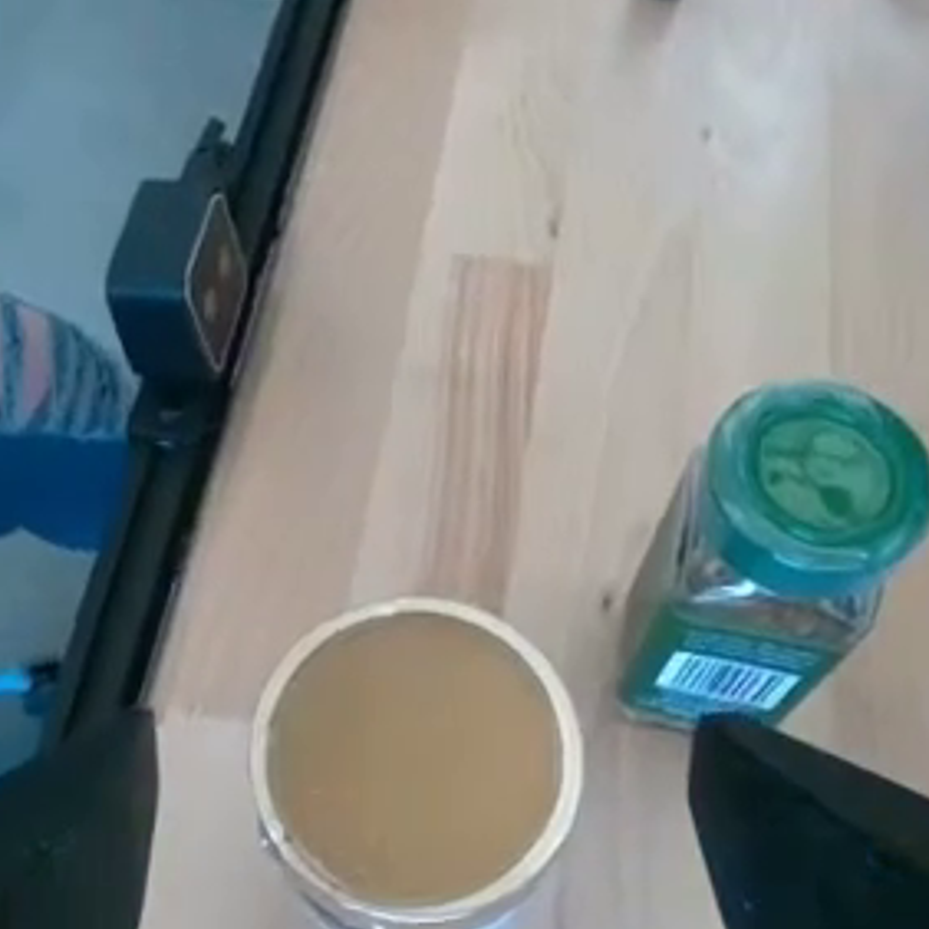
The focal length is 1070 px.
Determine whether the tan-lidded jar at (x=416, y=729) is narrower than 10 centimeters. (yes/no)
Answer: yes
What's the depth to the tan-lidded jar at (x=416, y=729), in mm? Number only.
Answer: 190
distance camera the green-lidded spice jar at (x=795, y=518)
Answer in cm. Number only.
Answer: 20.5
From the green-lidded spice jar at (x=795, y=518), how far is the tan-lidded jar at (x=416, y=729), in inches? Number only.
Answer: 3.3
